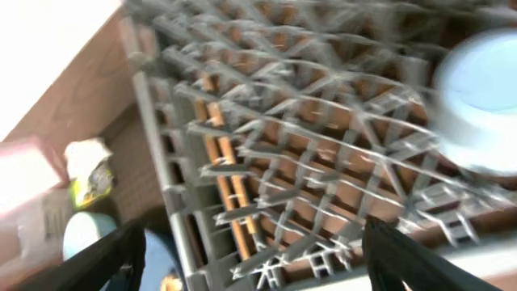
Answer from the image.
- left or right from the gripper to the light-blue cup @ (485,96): Right.
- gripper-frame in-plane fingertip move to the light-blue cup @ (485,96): 12 centimeters to the right, 4 centimeters up.
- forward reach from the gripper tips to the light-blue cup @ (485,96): 7 centimeters.
